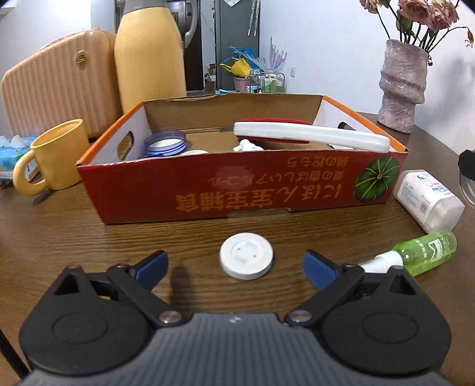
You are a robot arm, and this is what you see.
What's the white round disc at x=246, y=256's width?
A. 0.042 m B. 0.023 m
A. 0.042 m
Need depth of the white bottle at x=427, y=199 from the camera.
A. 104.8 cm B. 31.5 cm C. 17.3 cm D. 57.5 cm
C. 17.3 cm
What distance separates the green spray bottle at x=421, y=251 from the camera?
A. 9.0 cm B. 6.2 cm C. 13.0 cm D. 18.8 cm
C. 13.0 cm
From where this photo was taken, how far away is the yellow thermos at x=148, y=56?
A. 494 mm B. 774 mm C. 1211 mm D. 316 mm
D. 316 mm
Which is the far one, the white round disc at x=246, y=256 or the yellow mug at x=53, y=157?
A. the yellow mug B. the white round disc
A. the yellow mug
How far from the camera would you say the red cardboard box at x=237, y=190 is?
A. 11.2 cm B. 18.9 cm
B. 18.9 cm
